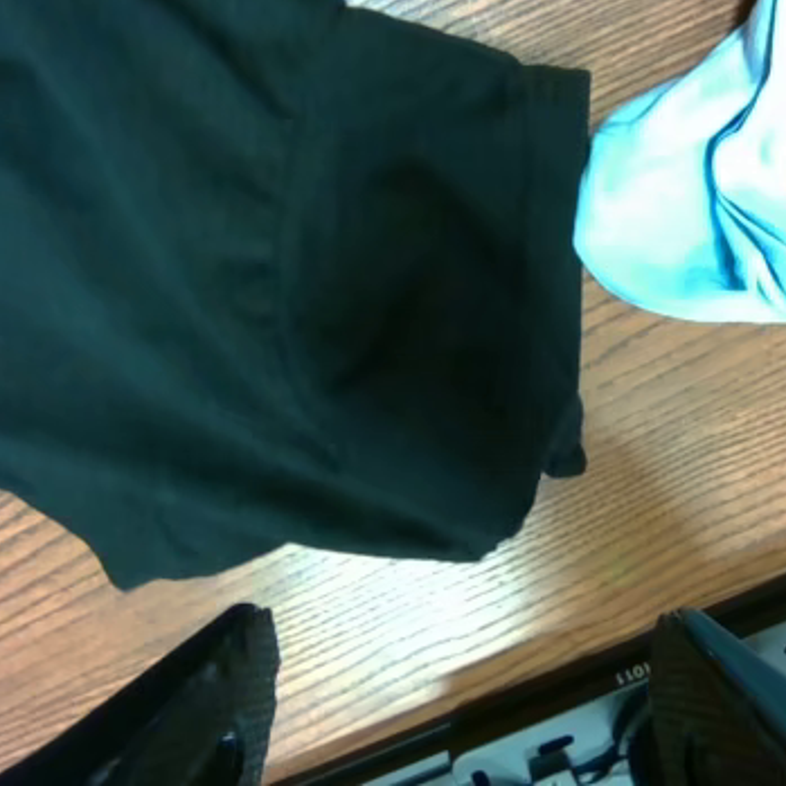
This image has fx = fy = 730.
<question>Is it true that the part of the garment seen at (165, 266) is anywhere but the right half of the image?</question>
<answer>yes</answer>
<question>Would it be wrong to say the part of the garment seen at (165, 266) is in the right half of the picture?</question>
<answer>yes</answer>
